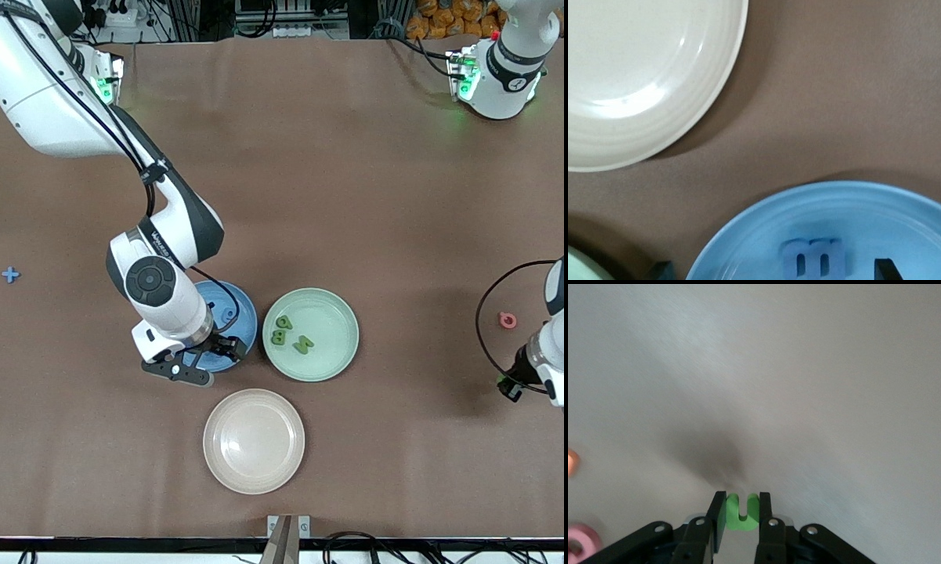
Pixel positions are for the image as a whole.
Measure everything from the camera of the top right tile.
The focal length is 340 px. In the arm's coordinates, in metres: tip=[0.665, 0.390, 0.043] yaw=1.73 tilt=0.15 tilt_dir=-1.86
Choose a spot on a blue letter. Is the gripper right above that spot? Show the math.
Blue letter: pixel (815, 259)
Spot straight below the gripper: (787, 238)
Error right in the image ≈ 0.016 m
Error up in the image ≈ -0.012 m
Image right, in the arm's axes = (cos(yaw), sin(yaw)) = (cos(1.73), sin(1.73)) = (-0.159, 0.987)
Image up, in the arm's axes = (-sin(yaw), cos(yaw)) = (-0.987, -0.159)
Move = error right × image right + error up × image up = 0.016 × (-0.159, 0.987) + (-0.012) × (-0.987, -0.159) = (0.009, 0.018) m
New position = tip + move = (0.665, 0.390) + (0.009, 0.018) = (0.674, 0.408) m
Length of the move = √(0.009² + 0.018²) = 0.02012 m
Lined up (within 0.02 m)? 0.02012 ≥ 0.02, so no
